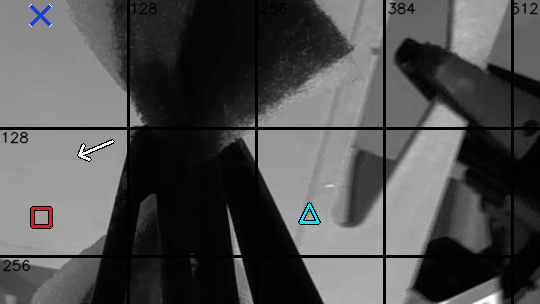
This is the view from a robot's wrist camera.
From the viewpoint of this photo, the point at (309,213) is 32.1 centimetres away.
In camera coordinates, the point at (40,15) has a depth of 29.2 centimetres.
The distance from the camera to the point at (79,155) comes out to 31.3 centimetres.
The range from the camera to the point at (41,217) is 31.7 centimetres.
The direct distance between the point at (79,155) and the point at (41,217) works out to 3.7 centimetres.
